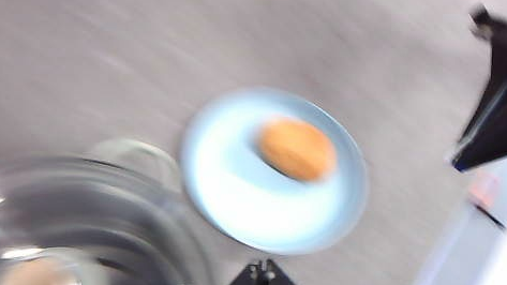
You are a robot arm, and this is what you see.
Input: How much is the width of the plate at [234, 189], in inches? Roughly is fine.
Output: about 9 in
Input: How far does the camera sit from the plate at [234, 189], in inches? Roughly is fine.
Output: about 21 in
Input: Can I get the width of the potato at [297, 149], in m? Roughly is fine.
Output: about 0.06 m
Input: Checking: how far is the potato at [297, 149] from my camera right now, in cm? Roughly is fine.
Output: about 53 cm
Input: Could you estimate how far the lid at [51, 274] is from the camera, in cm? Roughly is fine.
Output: about 31 cm
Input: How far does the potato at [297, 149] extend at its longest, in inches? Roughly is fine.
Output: about 4 in
